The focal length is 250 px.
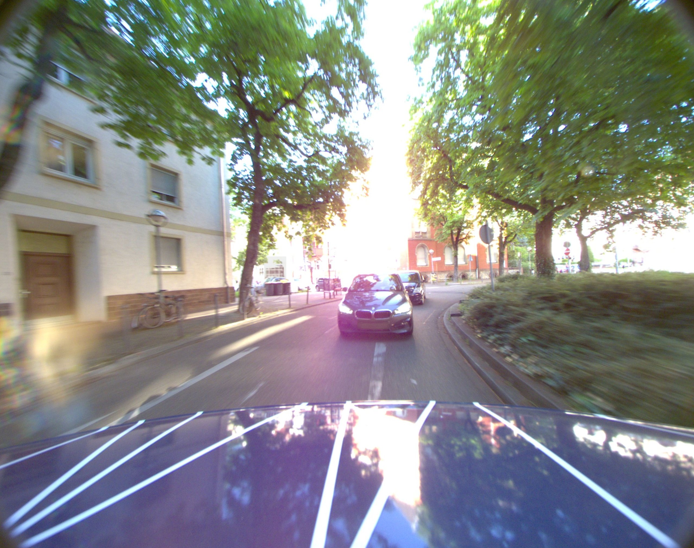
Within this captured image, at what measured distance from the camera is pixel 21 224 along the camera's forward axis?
7.22 meters

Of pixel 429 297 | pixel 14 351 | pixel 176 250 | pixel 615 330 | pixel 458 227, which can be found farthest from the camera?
pixel 458 227

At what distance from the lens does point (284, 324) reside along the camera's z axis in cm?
850

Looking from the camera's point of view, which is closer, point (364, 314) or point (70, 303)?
point (364, 314)

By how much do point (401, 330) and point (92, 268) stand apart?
10.6 meters

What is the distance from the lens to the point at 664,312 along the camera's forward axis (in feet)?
14.2

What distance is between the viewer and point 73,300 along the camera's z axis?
337 inches

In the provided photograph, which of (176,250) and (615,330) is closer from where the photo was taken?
(615,330)

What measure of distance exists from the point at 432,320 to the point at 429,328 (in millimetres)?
1286

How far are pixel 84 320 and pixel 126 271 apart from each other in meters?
2.03

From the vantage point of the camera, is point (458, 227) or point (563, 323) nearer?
point (563, 323)

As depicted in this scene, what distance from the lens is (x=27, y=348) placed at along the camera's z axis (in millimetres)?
6325

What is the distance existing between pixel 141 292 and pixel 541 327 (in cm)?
1281

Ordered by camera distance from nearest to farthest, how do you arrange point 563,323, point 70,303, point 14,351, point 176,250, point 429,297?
point 563,323 → point 14,351 → point 70,303 → point 176,250 → point 429,297

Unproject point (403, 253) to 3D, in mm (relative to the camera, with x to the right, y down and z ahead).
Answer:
(6632, -2321, 28905)

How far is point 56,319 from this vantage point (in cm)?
819

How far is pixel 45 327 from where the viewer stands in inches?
313

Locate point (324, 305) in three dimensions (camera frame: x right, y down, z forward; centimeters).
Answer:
(-123, 170, 1355)

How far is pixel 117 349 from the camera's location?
6.01 m

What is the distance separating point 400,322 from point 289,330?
3.67 m

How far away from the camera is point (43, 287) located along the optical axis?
7955 mm

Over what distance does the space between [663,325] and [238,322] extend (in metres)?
10.4

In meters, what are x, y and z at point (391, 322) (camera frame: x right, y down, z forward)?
(0.96, 1.04, 5.28)
